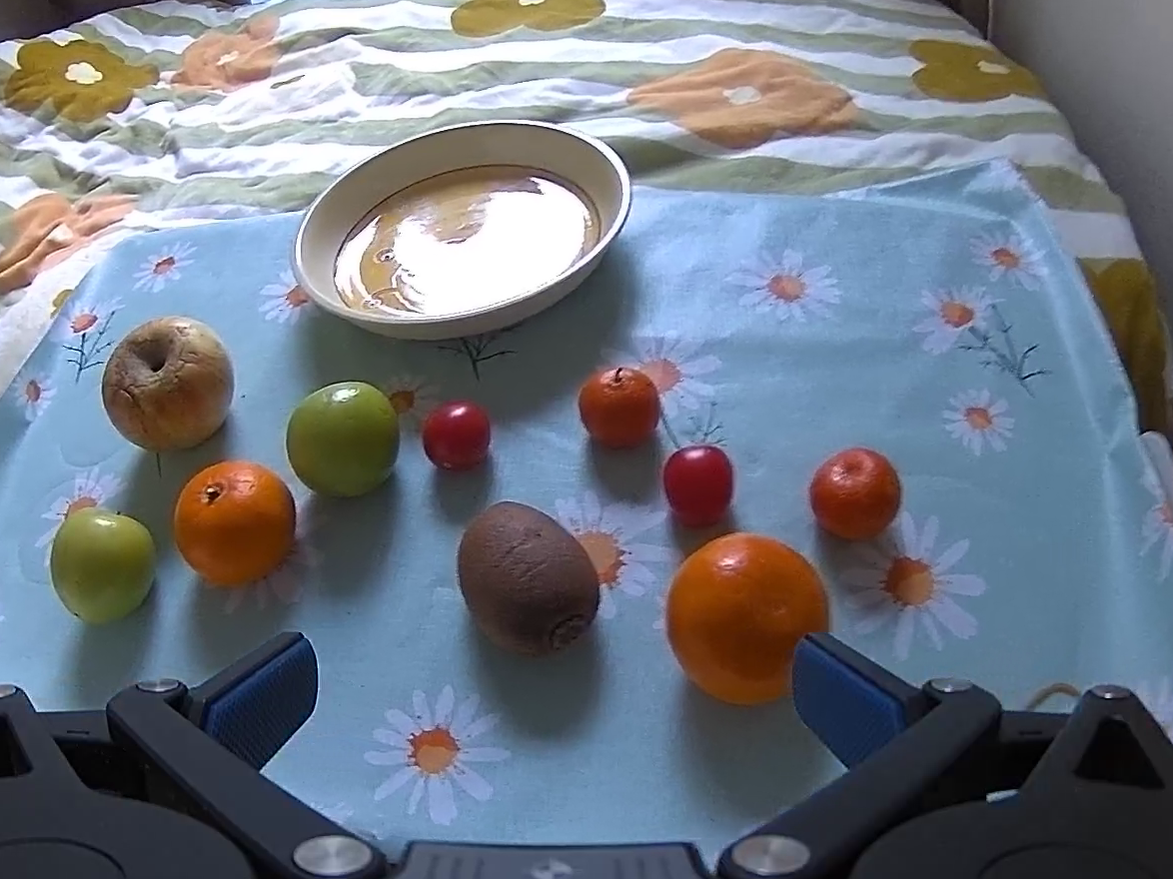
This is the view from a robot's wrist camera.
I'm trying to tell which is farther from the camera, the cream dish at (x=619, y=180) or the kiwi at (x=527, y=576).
the cream dish
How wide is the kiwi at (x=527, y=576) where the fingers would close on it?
approximately 5.1cm
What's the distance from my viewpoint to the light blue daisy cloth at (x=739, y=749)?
approximately 25.6cm
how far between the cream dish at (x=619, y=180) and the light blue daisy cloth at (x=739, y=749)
approximately 31.4cm
